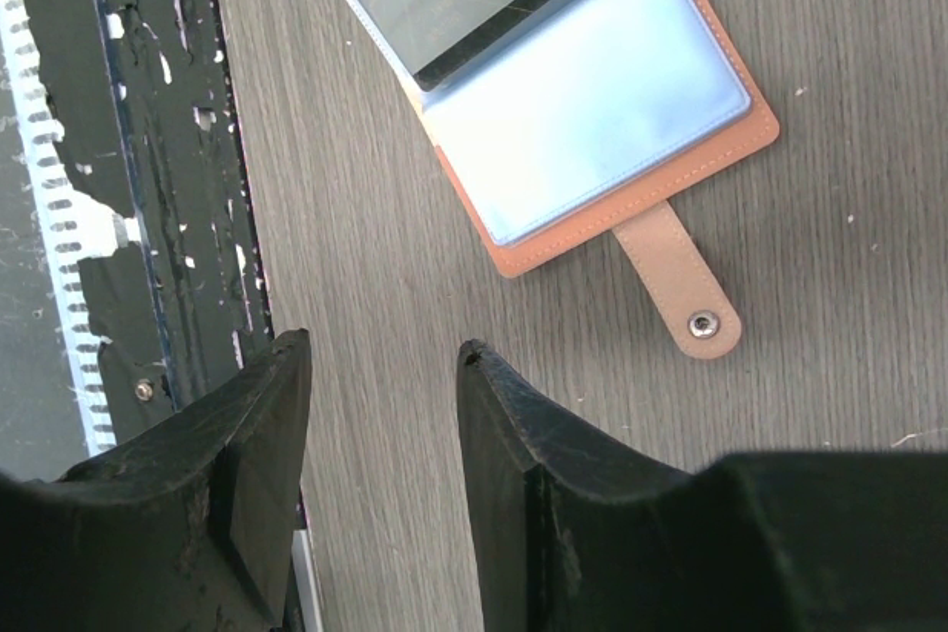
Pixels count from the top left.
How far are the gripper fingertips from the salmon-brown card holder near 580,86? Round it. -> 13 centimetres away.
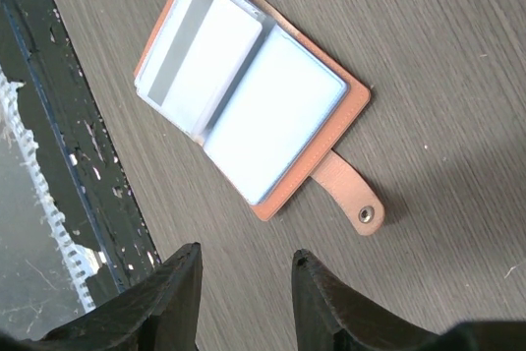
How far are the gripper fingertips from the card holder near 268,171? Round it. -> 13 centimetres away.
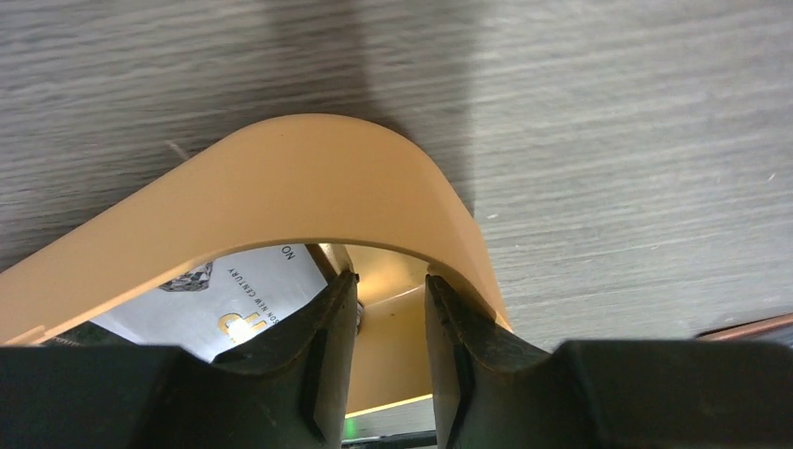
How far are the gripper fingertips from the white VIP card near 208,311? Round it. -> 7 centimetres away.
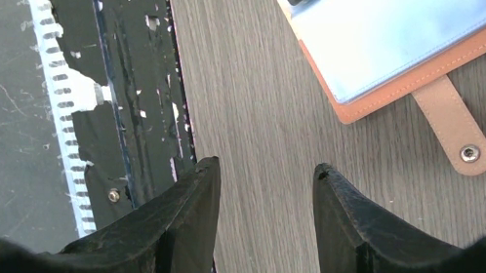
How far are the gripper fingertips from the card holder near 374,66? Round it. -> 12 centimetres away.
